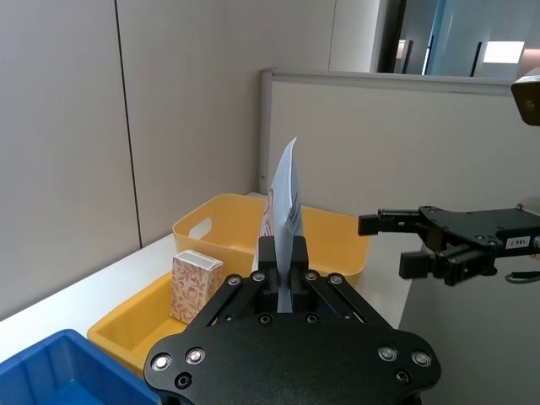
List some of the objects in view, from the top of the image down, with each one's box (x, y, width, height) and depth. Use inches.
1. yellow plastic bin: [88, 194, 281, 182], 25.3 in
2. patterned cardboard box: [170, 251, 53, 72], 17.4 in
3. blue plastic bin: [0, 330, 160, 75], 14.4 in

